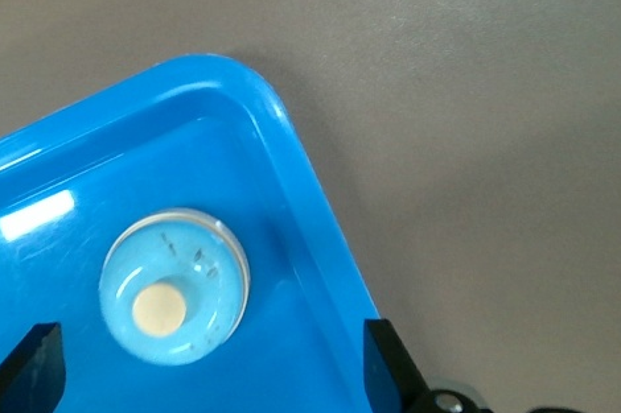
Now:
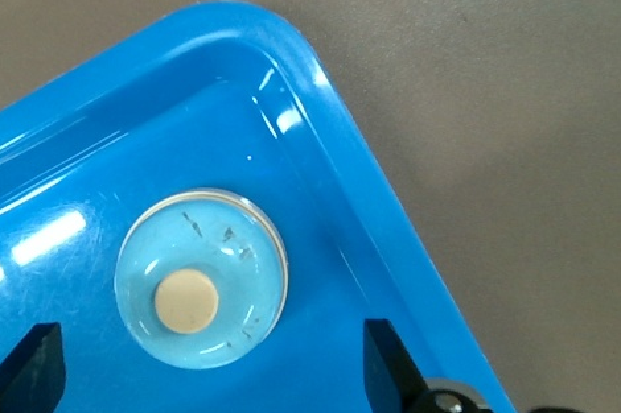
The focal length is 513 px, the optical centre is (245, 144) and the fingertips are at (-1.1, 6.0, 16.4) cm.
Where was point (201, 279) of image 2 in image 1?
[173, 291]
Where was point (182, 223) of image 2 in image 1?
[160, 243]
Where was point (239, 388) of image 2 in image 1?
[202, 381]
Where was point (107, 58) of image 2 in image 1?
[106, 96]
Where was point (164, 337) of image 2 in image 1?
[138, 338]
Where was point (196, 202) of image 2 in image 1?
[173, 224]
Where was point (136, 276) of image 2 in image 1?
[119, 286]
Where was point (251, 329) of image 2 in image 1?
[212, 334]
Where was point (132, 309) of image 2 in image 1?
[113, 313]
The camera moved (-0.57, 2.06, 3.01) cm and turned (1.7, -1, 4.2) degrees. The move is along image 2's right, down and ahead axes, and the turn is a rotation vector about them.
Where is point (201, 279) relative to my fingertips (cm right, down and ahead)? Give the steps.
In image 1: (173, 291)
Lens distortion: small
Corrected for the turn = (173, 291) rotated by (-1.7, 1, -4.2) degrees = (193, 312)
Shift in y = 312 - 279 = 33 px
Pixels from centre = 312 - 144 = 168 px
Depth = (focal length * move down - pixels from centre * move ahead) / shift = (513 * 2.06 - 168 * 3.01) / 33 = (1056.78 - 505.68) / 33 = 551.1 / 33 = 16.7 cm
Right of the camera = (x - centre x) * depth / focal length = (201 - 245) * 16.7 / 513 = -1.4 cm
Down from the camera = (y - centre y) * depth / focal length = (279 - 144) * 16.7 / 513 = 4.4 cm
From the fingertips = (right, down, depth) - fingertips = (-1.4, 4.4, 16.7) - (-1.1, 6.0, 16.4) = (-0.3, -1.6, 0.3) cm
Between the fingers? maybe
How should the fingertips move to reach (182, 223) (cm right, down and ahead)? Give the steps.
In image 1: (160, 243)
Lens distortion: small
Corrected for the turn = (160, 243) rotated by (-1.7, 1, -4.2) degrees = (177, 264)
Shift in y = 264 - 223 = 41 px
Pixels from centre = 264 - 144 = 120 px
Depth = (focal length * move down - pixels from centre * move ahead) / shift = (513 * 2.06 - 120 * 3.01) / 41 = (1056.78 - 361.2) / 41 = 695.58 / 41 = 17.0 cm
Right of the camera = (x - centre x) * depth / focal length = (182 - 245) * 17.0 / 513 = -2.1 cm
Down from the camera = (y - centre y) * depth / focal length = (223 - 144) * 17.0 / 513 = 2.6 cm
From the fingertips = (right, down, depth) - fingertips = (-2.1, 2.6, 17.0) - (-1.1, 6.0, 16.4) = (-1.0, -3.4, 0.6) cm
Between the fingers? no
